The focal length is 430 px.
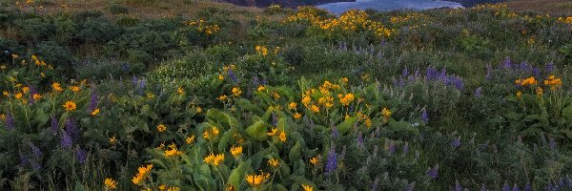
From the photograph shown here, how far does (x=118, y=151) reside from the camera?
12.2 feet

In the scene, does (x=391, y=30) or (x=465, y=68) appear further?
(x=391, y=30)

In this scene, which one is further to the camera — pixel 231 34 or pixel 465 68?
pixel 231 34

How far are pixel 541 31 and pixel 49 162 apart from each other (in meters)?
10.2

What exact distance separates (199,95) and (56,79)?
3.04m

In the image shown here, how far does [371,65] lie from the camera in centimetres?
704

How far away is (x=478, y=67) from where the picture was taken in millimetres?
7383

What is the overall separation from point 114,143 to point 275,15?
15.8 meters

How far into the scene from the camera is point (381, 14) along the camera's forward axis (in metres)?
16.9

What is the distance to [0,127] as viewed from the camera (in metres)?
3.52

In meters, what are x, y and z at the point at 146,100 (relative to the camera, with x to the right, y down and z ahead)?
(-1.35, 0.05, 4.19)

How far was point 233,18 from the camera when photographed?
15.4 m

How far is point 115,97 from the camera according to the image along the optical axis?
175 inches

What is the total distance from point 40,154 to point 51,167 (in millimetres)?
133

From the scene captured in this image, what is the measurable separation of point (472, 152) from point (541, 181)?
67cm

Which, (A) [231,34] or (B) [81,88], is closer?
(B) [81,88]

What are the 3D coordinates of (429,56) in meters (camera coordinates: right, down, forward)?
(2.55, -0.69, 7.73)

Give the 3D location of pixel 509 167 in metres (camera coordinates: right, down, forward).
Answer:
(1.75, 0.56, 3.41)

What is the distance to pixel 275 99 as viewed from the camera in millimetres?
4445

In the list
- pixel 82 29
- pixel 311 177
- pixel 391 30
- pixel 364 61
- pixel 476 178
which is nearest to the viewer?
pixel 311 177

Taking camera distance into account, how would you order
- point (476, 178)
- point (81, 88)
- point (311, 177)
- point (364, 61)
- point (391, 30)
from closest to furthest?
point (311, 177)
point (476, 178)
point (81, 88)
point (364, 61)
point (391, 30)

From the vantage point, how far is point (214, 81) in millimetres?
5332

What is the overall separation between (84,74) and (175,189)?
17.4 ft
